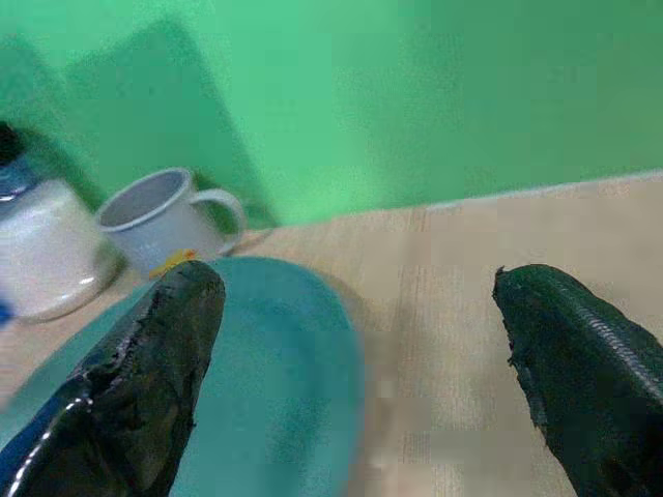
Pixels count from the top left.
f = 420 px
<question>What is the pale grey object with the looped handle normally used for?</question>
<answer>Drinking hot drinks</answer>
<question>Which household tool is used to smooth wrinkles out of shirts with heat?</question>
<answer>A clothes iron</answer>
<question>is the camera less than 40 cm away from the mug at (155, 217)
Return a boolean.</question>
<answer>true</answer>
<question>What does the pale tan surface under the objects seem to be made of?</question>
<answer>It seems to be made of wood.</answer>
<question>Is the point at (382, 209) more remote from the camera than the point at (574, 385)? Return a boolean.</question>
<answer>true</answer>
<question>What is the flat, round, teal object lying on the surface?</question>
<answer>It is a plate.</answer>
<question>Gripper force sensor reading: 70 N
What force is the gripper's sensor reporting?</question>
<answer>The gripper's sensor is reporting 70 N.</answer>
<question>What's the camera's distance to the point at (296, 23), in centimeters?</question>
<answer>27.8</answer>
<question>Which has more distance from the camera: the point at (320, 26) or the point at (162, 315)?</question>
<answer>point at (320, 26)</answer>
